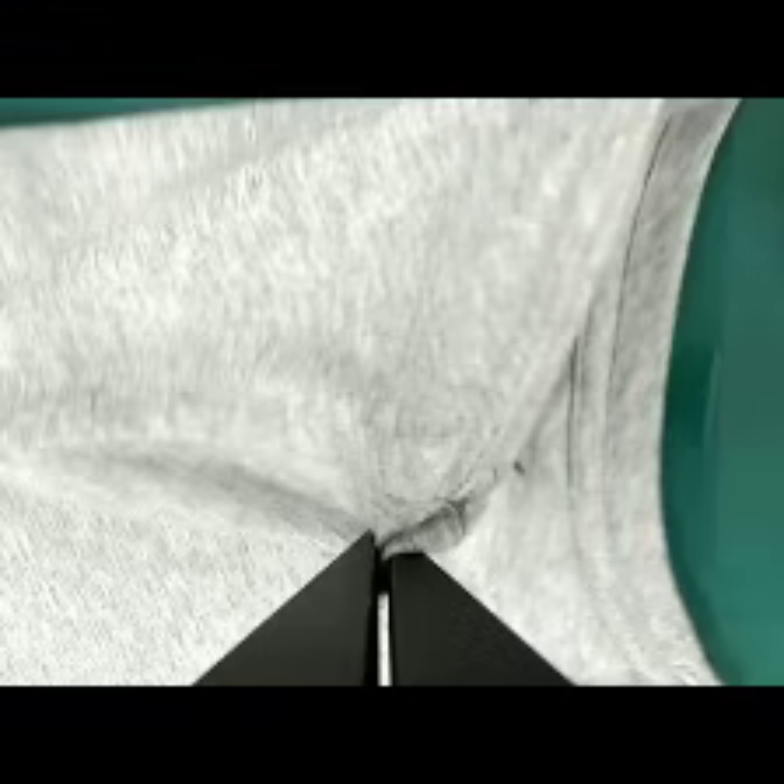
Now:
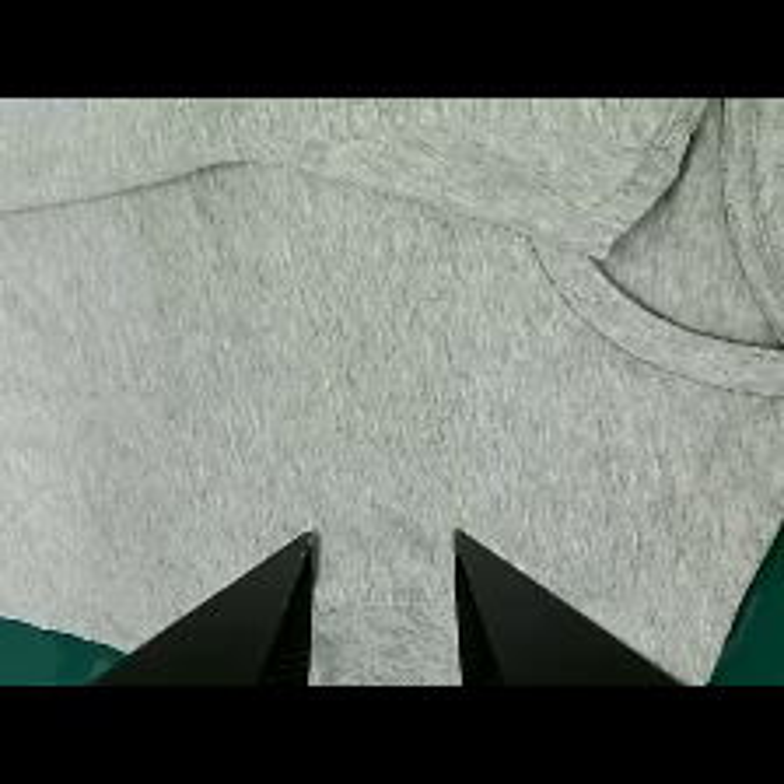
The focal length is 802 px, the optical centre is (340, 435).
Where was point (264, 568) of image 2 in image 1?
on the gripper
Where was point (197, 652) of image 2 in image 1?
on the gripper
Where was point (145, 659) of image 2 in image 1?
on the gripper
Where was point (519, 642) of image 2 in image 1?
on the gripper
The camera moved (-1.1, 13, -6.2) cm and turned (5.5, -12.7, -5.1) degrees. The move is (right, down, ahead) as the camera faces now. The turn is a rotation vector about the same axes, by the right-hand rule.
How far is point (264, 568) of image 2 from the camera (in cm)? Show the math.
Match in image 1: it moves with the camera, so can't triangulate
Depth by eye ≈ 14.6 cm
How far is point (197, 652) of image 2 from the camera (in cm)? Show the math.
Match in image 1: it moves with the camera, so can't triangulate
Depth by eye ≈ 11.1 cm
